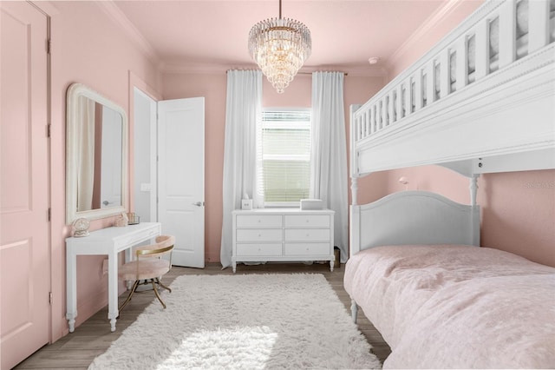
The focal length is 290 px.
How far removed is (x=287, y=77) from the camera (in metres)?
2.54

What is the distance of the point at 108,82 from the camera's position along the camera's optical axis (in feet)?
9.70

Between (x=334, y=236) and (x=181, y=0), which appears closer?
(x=181, y=0)

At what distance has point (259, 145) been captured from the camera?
436 cm

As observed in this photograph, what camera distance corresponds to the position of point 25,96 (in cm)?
196

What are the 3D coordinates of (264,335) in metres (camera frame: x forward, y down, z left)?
(2.21, 1.14, 0.10)

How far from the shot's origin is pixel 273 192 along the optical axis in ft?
14.9

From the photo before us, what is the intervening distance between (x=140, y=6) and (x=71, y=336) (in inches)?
120

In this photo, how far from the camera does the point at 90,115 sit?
263 cm

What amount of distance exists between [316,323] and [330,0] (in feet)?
9.74

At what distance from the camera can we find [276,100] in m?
4.44

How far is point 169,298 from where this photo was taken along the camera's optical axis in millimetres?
2979

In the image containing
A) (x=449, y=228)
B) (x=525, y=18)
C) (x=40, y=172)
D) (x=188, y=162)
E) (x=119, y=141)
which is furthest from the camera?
(x=188, y=162)

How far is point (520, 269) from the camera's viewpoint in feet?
5.61

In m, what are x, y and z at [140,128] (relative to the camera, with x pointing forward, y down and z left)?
(4.76, -0.91, 2.24)

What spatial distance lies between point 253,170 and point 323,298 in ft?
6.86

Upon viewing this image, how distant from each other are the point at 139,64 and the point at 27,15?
1724mm

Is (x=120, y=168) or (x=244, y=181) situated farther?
(x=244, y=181)

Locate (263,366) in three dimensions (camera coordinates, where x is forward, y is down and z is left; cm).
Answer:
(184, 115, 9)

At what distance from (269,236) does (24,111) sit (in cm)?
279

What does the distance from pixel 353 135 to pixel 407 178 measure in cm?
152

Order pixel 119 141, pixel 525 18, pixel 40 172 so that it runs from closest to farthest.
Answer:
pixel 525 18 < pixel 40 172 < pixel 119 141

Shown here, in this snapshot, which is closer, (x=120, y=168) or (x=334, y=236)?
(x=120, y=168)
